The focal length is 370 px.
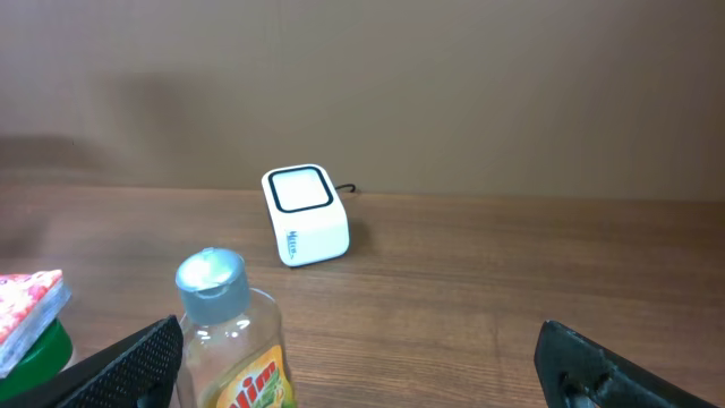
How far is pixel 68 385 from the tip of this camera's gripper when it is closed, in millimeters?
59

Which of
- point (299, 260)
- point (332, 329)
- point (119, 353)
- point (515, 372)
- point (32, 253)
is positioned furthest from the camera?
point (32, 253)

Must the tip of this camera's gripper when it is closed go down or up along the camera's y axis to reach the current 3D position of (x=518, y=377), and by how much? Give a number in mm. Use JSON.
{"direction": "down", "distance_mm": 108}

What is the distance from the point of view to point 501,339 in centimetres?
33.5

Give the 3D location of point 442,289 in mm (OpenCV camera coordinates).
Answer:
(92, 95, 404)

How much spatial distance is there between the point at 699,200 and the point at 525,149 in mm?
278

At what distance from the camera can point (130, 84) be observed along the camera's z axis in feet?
2.043

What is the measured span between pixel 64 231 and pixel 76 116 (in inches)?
9.42

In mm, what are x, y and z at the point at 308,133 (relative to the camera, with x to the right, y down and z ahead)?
(-83, -116, 612)

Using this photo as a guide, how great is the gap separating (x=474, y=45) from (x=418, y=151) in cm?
17.2

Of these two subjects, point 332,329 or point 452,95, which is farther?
point 452,95

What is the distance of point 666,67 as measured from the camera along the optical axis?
1.606ft

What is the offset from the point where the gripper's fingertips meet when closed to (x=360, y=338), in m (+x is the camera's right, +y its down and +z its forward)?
(0.002, 0.092, 0.250)

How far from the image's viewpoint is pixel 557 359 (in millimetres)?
85

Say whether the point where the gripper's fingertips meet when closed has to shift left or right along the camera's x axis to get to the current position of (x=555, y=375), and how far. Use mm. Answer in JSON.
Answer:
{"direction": "right", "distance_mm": 46}

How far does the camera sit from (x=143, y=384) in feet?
0.260

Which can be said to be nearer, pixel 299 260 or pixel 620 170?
pixel 299 260

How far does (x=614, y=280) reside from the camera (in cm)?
40.5

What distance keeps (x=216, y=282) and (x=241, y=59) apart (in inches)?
19.66

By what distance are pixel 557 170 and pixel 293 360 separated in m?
0.486

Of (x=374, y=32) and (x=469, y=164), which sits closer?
(x=374, y=32)

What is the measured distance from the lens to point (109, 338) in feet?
1.161

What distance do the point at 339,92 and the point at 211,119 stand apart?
23.1 centimetres

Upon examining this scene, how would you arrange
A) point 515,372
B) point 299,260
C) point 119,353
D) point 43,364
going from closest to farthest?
point 119,353 → point 43,364 → point 515,372 → point 299,260

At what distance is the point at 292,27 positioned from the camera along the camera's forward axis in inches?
21.35

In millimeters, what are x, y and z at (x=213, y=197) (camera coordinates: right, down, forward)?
(-260, -10, 656)

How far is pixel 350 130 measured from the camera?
59.9 cm
